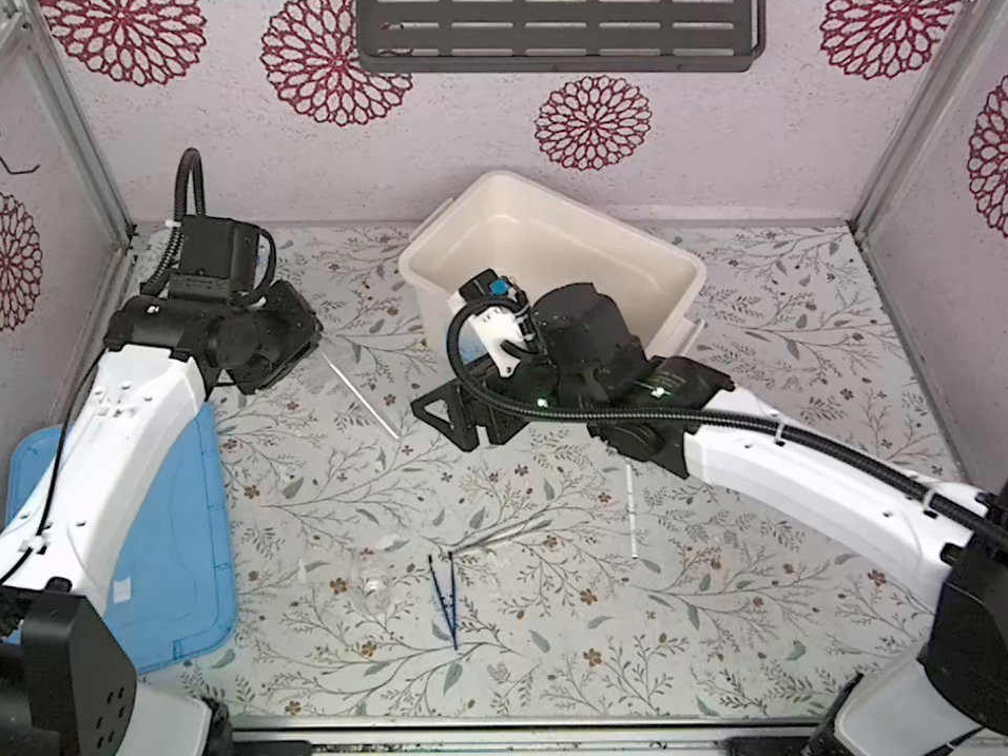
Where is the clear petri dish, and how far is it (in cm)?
(373, 588), 87.8 cm
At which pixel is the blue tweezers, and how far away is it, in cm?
(448, 599), 86.7 cm
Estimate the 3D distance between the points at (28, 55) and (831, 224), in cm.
119.5
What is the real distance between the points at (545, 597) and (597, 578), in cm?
6.4
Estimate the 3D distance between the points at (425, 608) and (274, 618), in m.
0.165
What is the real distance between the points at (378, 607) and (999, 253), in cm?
87.6
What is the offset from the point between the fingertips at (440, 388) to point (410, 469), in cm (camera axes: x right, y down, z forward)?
-4.1, 12.2, 19.0
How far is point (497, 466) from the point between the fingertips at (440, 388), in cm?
23.2
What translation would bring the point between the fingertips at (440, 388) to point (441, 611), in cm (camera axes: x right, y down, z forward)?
-0.1, 25.2, 7.3
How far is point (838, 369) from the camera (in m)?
1.072
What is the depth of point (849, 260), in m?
1.205
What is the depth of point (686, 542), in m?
0.917
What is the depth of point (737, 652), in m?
0.835
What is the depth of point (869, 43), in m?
1.049
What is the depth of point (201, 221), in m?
0.632
